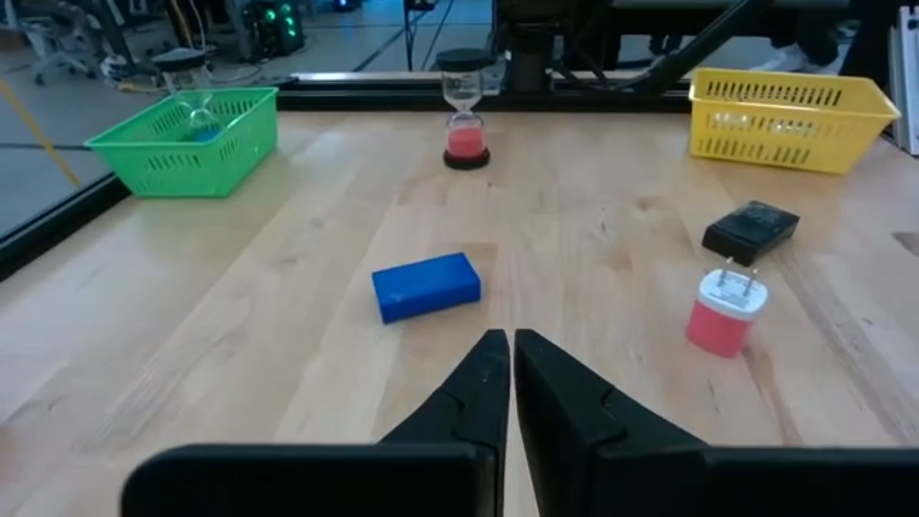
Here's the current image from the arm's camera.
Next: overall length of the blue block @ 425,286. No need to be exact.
That's around 61 mm.

